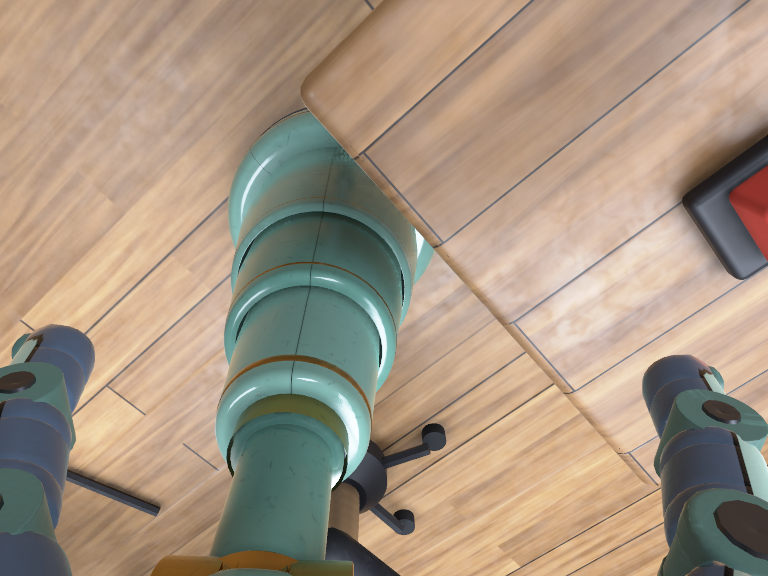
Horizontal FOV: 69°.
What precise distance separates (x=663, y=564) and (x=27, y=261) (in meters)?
1.652

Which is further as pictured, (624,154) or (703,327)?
(703,327)

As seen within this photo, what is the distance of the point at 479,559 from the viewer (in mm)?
1902

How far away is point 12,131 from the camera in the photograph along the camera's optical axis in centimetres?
128.6

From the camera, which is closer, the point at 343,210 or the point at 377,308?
the point at 377,308

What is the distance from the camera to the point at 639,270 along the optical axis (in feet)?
2.046

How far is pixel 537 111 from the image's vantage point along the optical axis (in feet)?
1.804

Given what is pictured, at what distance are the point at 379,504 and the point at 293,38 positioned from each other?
1.311m

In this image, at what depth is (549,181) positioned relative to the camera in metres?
0.580

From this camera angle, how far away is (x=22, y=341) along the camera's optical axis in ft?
0.280

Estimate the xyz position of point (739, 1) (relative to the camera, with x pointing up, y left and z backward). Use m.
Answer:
(0.261, -0.324, -0.511)

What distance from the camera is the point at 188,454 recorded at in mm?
1693

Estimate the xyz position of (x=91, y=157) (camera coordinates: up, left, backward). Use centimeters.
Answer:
(30.6, 68.6, -131.4)

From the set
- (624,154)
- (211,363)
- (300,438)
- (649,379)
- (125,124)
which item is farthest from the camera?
(211,363)

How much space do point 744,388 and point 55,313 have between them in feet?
5.043

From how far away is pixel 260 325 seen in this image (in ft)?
2.151

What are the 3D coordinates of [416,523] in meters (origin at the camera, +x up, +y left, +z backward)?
(-0.768, -0.106, -1.827)

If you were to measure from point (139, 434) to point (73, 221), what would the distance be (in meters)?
0.660

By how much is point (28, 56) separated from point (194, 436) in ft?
3.494

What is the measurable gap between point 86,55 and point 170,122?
213 millimetres

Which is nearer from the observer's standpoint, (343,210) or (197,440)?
(343,210)

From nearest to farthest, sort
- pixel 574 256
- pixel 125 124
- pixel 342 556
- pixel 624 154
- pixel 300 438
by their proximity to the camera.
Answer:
1. pixel 300 438
2. pixel 624 154
3. pixel 574 256
4. pixel 342 556
5. pixel 125 124

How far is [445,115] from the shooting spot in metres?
0.550
